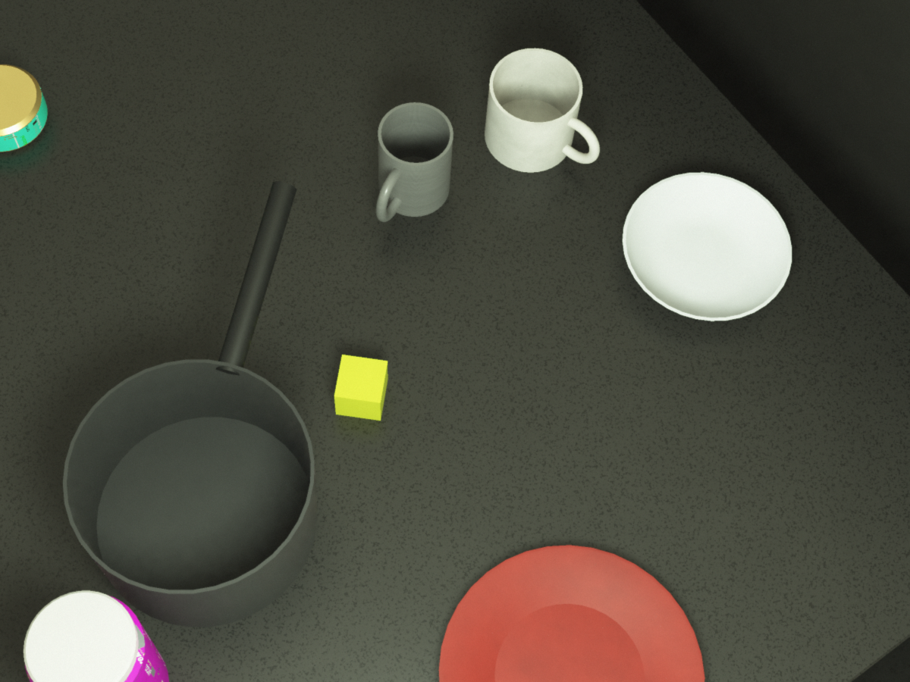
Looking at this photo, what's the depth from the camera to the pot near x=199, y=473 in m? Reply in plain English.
The pot near x=199, y=473 is at a depth of 1.25 m.
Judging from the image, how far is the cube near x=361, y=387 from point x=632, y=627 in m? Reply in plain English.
Point x=632, y=627 lies at a distance from the cube near x=361, y=387 of about 0.31 m.
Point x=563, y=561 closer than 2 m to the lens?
yes
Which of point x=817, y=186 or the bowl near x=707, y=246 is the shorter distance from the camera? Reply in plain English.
Between point x=817, y=186 and the bowl near x=707, y=246, the one more in the foreground is the bowl near x=707, y=246.
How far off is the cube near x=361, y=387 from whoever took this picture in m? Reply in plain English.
In camera coordinates, the cube near x=361, y=387 has a depth of 1.26 m.
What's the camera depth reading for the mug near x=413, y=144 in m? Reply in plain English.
The mug near x=413, y=144 appears at a camera distance of 1.39 m.
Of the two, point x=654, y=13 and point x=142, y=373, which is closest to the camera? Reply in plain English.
Of point x=142, y=373 and point x=654, y=13, the one nearer the lens is point x=142, y=373.
